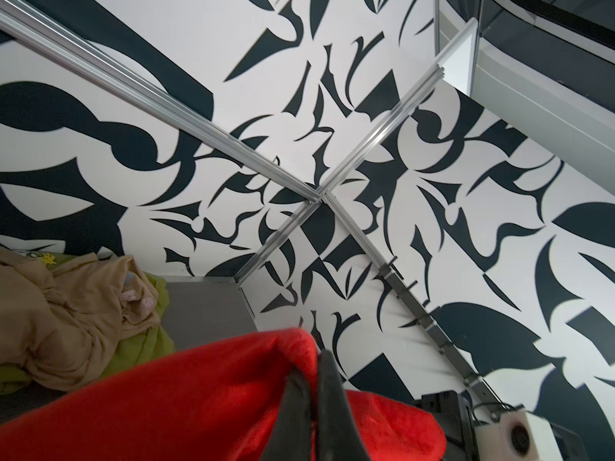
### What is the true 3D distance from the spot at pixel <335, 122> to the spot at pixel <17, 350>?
70.9 cm

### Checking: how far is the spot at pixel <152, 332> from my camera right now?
54.5 cm

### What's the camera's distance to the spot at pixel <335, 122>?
69.3 cm

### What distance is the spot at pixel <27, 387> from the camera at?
37.8 cm

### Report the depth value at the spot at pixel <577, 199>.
57.9 cm

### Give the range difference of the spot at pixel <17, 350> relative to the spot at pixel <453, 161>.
-37.1 cm

